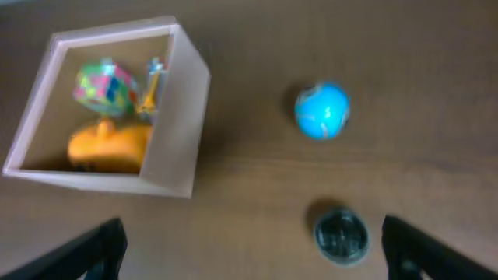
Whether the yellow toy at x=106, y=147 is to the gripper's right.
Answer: No
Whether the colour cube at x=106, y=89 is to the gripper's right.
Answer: No
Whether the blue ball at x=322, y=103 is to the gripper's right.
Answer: Yes
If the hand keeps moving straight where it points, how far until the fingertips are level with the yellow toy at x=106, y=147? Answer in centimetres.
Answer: ~20.0 cm
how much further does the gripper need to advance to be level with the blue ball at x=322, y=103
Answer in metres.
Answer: ~0.178 m
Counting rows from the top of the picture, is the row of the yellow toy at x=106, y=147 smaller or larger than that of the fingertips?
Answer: Smaller
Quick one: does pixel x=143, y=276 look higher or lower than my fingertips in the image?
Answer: Lower
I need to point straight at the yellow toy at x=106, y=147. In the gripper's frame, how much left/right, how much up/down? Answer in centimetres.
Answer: 17.2 cm to the left, 6.5 cm down
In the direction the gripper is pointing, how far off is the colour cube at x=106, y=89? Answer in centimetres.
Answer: ~27.0 cm
